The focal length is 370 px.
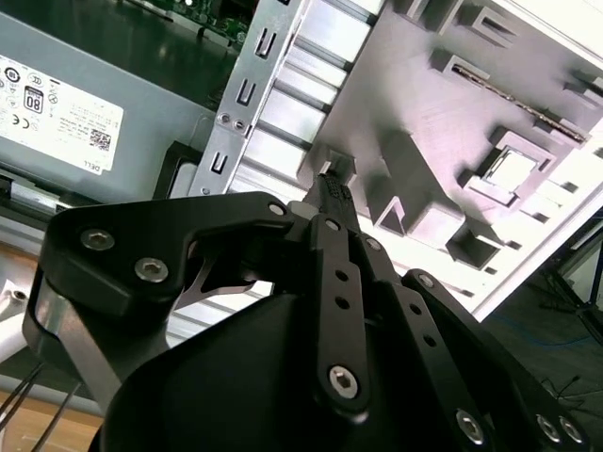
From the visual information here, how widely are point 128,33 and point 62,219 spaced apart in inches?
7.70

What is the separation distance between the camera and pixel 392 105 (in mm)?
331

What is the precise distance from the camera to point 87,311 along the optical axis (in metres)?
0.073

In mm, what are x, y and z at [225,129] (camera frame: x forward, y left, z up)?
(174, 35, 44)

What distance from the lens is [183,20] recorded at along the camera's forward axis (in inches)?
11.61

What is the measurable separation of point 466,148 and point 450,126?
2.8 cm

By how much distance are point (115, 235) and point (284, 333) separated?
0.041 metres

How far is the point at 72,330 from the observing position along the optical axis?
0.242 feet

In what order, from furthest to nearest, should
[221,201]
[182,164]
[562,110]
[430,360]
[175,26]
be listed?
1. [562,110]
2. [175,26]
3. [182,164]
4. [221,201]
5. [430,360]

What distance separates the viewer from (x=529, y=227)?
0.400 meters

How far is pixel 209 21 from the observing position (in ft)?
0.944

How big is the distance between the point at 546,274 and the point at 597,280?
0.587 ft

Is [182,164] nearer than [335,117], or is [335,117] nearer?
[182,164]

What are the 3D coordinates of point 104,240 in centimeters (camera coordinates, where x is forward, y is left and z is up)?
(7.6, 4.0, -0.3)

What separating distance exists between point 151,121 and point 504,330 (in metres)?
1.860

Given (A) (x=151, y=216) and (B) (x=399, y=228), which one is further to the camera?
(B) (x=399, y=228)

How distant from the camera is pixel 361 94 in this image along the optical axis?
327 millimetres

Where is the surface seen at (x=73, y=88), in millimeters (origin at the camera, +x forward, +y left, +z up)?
(180, 111, 66)

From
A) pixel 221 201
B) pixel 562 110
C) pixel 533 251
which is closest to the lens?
pixel 221 201

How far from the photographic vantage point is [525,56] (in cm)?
30.4

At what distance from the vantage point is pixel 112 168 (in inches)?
7.95

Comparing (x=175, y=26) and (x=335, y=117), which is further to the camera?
(x=335, y=117)

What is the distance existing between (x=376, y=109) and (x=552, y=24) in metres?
0.149
